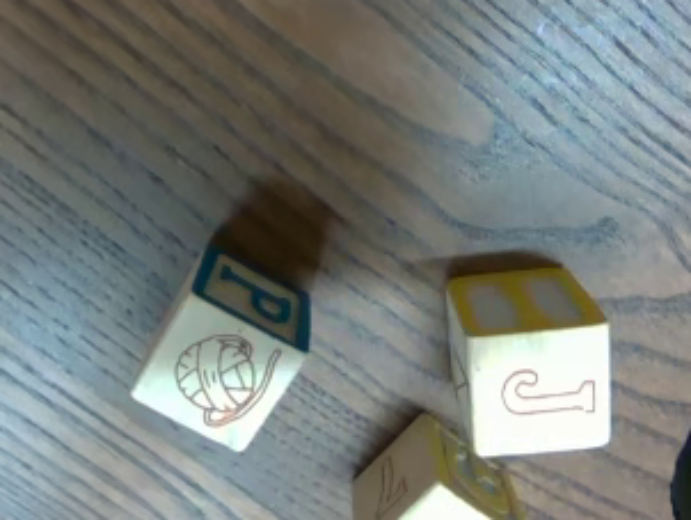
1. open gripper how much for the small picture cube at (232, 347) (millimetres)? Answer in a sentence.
In reality, the small picture cube at (232, 347) is 30 mm wide.
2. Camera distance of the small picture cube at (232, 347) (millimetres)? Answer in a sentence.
The small picture cube at (232, 347) has a depth from the camera of 161 mm.
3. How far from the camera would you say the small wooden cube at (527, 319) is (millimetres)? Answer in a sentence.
Relative to the camera, the small wooden cube at (527, 319) sits at a depth of 161 mm.
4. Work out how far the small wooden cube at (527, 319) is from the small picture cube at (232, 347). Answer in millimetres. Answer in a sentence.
The Euclidean distance from the small wooden cube at (527, 319) to the small picture cube at (232, 347) measures 64 mm.
